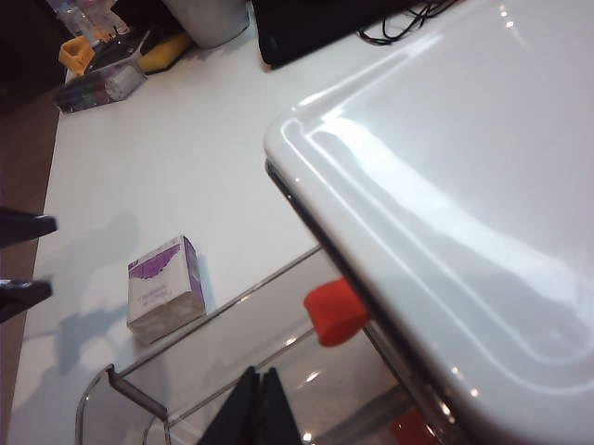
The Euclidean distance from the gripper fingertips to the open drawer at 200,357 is 21.9 centimeters.
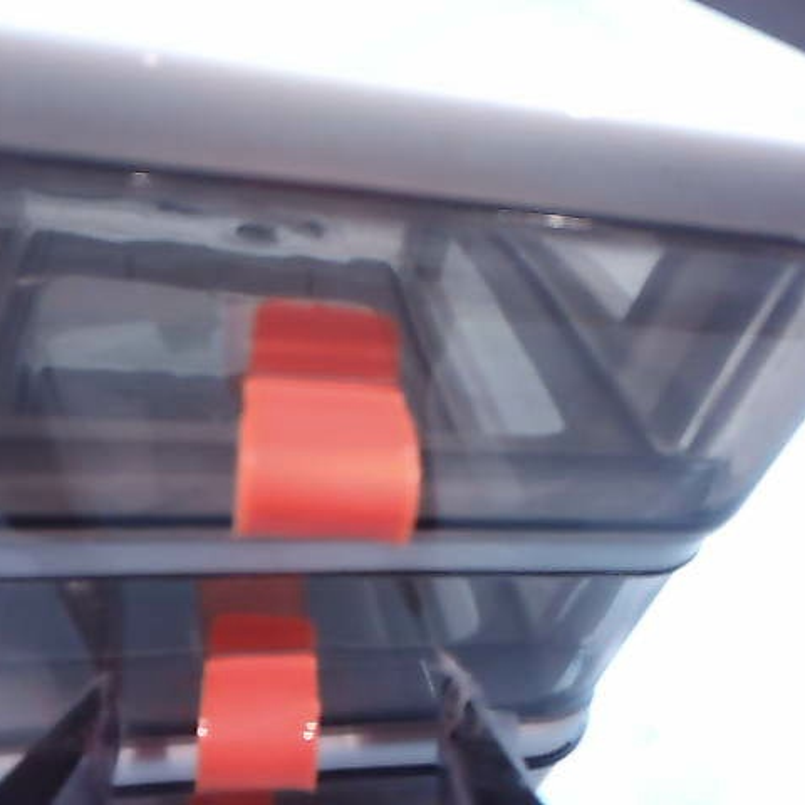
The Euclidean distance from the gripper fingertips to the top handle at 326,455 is 3.2 centimeters.
